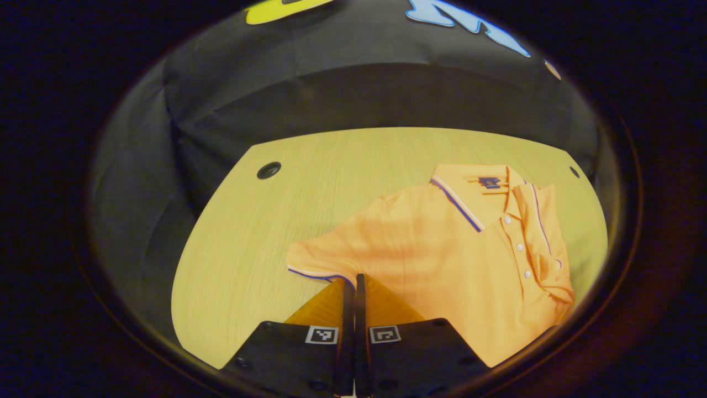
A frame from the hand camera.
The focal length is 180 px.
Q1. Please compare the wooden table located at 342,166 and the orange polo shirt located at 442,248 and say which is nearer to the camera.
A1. the orange polo shirt

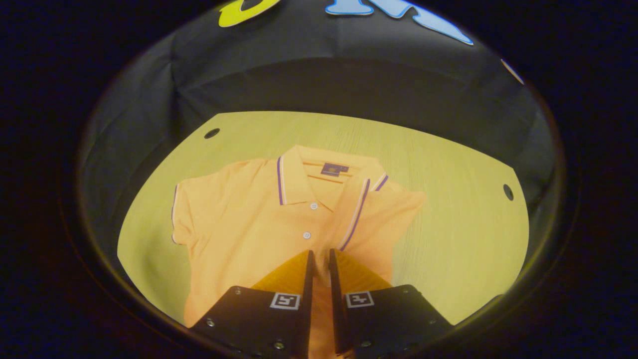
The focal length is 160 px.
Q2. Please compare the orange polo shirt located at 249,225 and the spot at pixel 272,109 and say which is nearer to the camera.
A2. the orange polo shirt located at 249,225

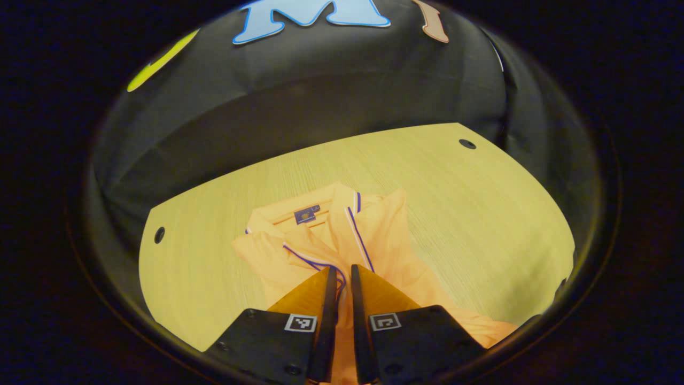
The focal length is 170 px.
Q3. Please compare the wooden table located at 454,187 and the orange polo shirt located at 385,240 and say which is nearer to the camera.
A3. the orange polo shirt

